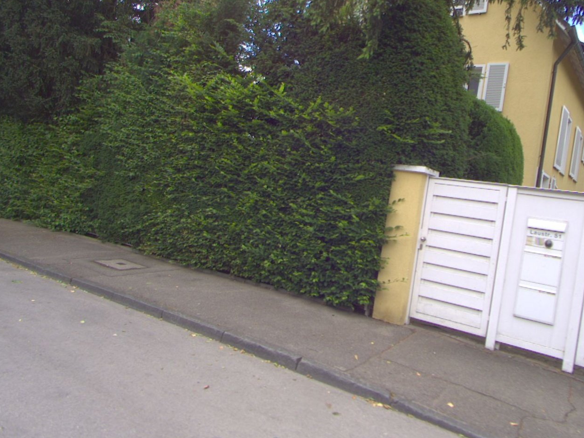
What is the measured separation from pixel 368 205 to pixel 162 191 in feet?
13.6

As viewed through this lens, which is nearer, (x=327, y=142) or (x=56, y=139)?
(x=327, y=142)

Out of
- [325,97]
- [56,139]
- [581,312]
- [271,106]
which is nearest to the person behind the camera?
[581,312]

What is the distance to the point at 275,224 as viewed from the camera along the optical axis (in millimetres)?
6936

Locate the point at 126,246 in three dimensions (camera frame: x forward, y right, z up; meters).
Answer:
(9.62, -3.25, -0.52)

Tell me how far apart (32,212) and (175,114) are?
530 cm

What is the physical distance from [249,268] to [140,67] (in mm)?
4549

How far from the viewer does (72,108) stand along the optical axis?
1049 cm

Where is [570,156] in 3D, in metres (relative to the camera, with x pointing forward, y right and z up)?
(15.10, 9.80, 2.12)

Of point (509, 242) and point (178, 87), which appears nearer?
point (509, 242)

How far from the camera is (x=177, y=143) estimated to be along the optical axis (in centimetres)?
837

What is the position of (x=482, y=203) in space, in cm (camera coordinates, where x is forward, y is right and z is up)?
(547, 237, 19)

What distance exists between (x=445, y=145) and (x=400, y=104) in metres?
1.05

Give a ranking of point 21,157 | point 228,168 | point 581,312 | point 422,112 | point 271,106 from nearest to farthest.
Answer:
point 581,312 → point 422,112 → point 271,106 → point 228,168 → point 21,157

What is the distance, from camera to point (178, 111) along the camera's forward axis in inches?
328

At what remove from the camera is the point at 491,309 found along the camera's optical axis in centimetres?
532

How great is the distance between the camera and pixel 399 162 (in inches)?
230

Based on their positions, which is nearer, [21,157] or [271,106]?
[271,106]

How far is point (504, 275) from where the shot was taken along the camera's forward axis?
206 inches

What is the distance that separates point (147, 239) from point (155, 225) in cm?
33

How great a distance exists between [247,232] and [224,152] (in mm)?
1324

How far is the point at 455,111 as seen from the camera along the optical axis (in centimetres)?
630

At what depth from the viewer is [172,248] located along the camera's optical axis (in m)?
8.54
